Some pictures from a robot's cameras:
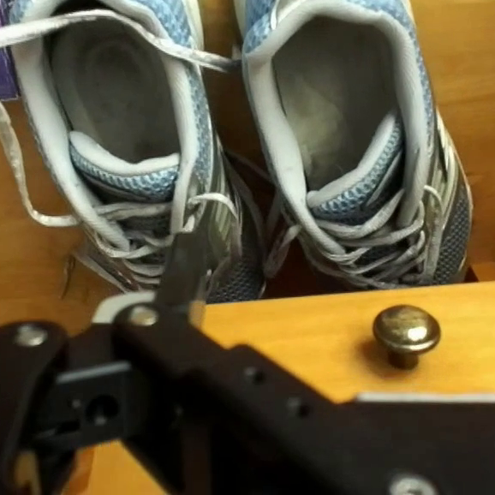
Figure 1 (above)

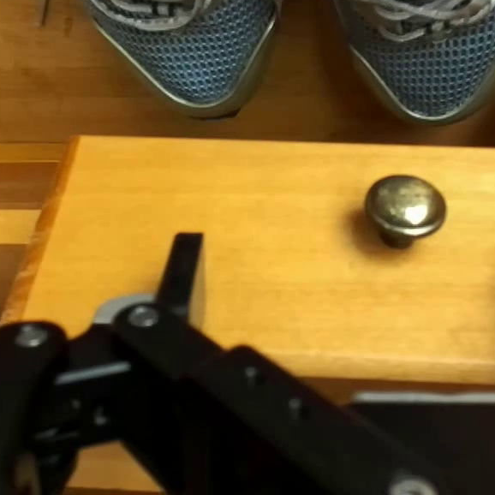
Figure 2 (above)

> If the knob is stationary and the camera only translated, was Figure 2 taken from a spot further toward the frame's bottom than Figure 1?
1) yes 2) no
1
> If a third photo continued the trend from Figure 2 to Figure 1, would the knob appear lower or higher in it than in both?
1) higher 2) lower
2
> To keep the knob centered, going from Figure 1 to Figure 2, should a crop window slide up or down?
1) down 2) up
2
